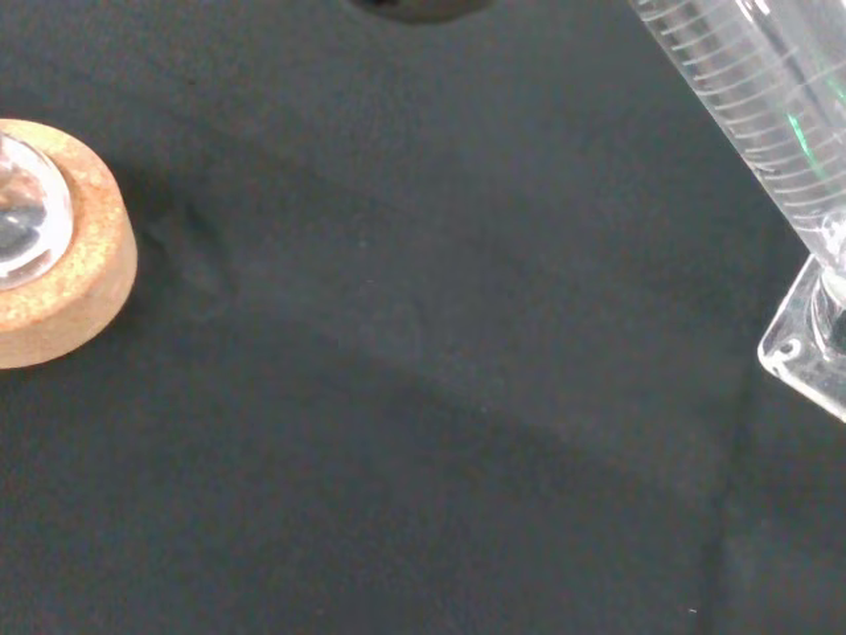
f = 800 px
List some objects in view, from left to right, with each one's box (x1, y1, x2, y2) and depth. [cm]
1. round cork ring: [0, 119, 137, 369], 25.0 cm
2. clear glass flask: [0, 132, 73, 303], 25.1 cm

